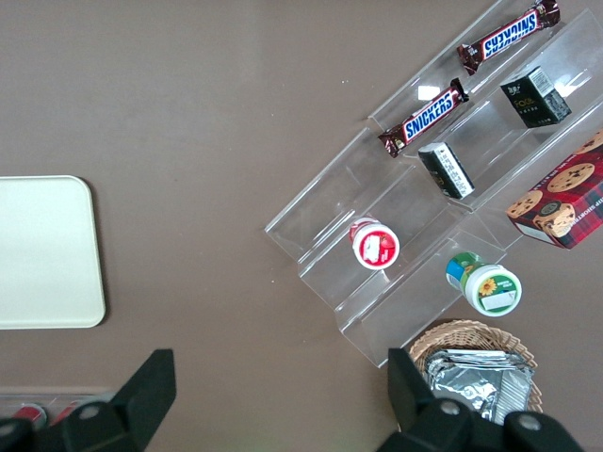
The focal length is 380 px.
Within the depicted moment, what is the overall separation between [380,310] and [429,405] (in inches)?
17.79

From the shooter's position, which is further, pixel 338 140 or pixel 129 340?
pixel 129 340

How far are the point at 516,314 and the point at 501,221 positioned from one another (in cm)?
21.6

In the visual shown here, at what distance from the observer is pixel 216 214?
1.981 feet

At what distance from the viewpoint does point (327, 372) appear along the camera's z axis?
2.134 feet

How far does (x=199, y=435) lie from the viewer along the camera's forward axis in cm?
67.0

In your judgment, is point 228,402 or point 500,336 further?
point 228,402

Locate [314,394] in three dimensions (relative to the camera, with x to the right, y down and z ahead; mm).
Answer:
(12, 300, 656)

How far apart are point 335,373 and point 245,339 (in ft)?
0.550

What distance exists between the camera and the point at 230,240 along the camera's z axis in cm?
61.1

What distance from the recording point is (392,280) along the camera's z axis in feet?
1.773

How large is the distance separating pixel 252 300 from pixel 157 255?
0.172 meters

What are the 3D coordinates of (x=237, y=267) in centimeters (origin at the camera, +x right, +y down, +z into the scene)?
(-11.5, 7.4, 61.9)

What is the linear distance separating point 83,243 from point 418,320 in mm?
540

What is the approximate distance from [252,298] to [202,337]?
0.369ft

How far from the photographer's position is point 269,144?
0.584m

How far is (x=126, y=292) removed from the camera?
0.630 metres

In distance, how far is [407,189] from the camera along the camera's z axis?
0.592 metres

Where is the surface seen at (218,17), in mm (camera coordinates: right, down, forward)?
(-132, -305, 556)

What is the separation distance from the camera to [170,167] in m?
0.593

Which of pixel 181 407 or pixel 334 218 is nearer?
pixel 334 218
